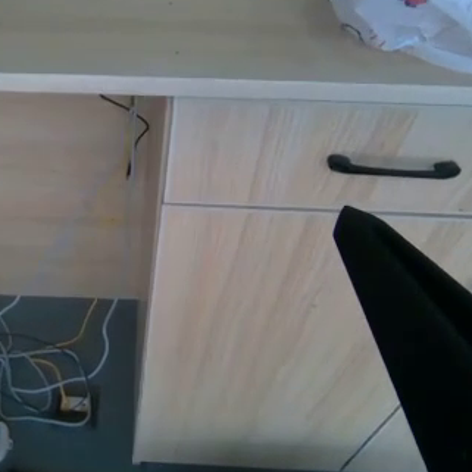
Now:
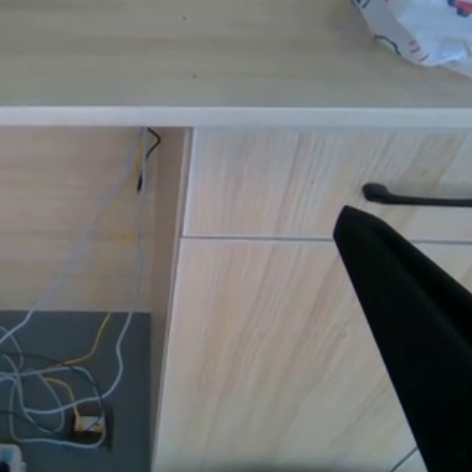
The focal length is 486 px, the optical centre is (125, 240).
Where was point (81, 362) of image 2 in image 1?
[68, 345]
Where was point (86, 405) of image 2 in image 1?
[72, 385]
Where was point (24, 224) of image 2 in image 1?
[15, 208]
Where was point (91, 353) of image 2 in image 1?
[78, 337]
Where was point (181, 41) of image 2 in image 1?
[166, 23]
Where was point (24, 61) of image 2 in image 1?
[21, 35]
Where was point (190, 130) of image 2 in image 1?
[171, 99]
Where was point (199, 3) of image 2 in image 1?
out of view
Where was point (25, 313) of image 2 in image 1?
[13, 298]
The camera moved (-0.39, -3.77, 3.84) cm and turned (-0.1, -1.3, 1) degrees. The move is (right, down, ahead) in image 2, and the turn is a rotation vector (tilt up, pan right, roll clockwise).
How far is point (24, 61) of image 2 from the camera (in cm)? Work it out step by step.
Match in image 1: (21, 35)
Lens distortion: small
Corrected for the turn = (21, 35) rotated by (0.1, 1.3, -1) degrees = (29, 37)
Shift in y = 37 − 61 = -24 px
Pixels from centre = 37 − 240 = -203 px
Depth = (focal length × move down − pixels from centre × move ahead) / shift = (486 × (-3.77) − (-203) × 3.84) / (-24) = (-1832.22 − (-779.52)) / (-24) = -1052.7 / (-24) = 43.9 cm
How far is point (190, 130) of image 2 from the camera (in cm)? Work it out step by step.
Match in image 1: (171, 99)
Lens distortion: small
Corrected for the turn = (171, 99) rotated by (0.1, 1.3, -1) degrees = (180, 97)
Shift in y = 97 − 130 = -33 px
Pixels from centre = 97 − 240 = -143 px
Depth = (focal length × move down − pixels from centre × move ahead) / shift = (486 × (-3.77) − (-143) × 3.84) / (-33) = (-1832.22 − (-549.12)) / (-33) = -1283.1 / (-33) = 38.9 cm
